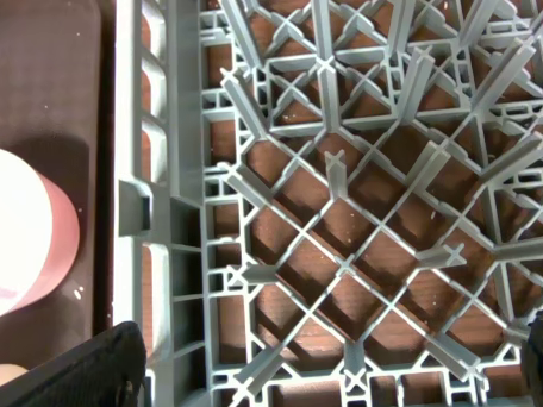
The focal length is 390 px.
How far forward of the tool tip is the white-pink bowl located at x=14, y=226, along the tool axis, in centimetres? 19
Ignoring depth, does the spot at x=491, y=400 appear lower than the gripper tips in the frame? yes
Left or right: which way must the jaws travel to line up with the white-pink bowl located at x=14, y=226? left
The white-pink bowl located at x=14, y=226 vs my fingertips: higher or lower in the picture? higher
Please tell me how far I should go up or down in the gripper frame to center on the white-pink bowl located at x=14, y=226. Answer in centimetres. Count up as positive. -6
